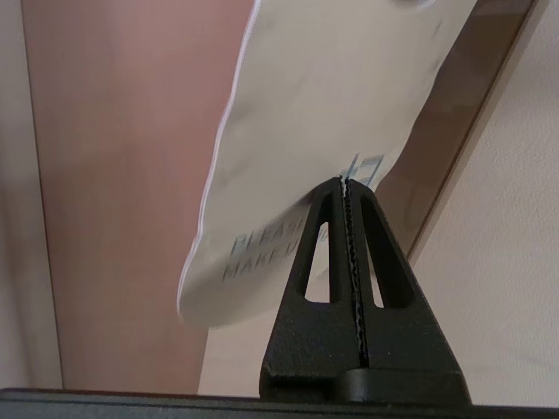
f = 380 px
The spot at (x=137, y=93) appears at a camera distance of 0.355 meters.
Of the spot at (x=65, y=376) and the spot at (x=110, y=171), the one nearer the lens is the spot at (x=110, y=171).
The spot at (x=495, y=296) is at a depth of 0.167 meters.
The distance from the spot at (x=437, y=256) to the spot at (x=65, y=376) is 0.771 meters.
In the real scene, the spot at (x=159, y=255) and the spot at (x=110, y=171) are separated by 0.105 meters, point to point.
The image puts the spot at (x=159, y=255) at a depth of 0.423 meters.
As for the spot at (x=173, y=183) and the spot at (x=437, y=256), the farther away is the spot at (x=173, y=183).
